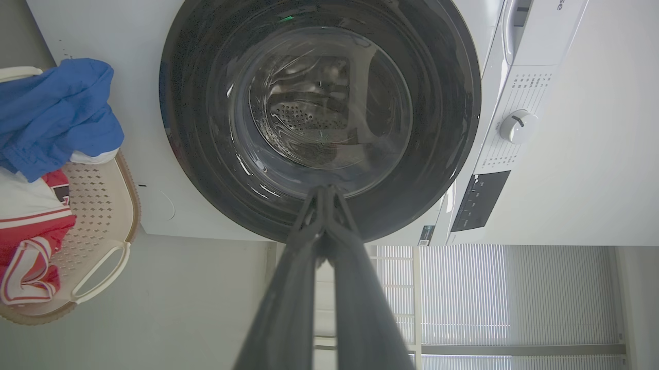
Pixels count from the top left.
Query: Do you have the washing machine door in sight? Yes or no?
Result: Yes.
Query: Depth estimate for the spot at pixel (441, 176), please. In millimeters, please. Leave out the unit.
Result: 428
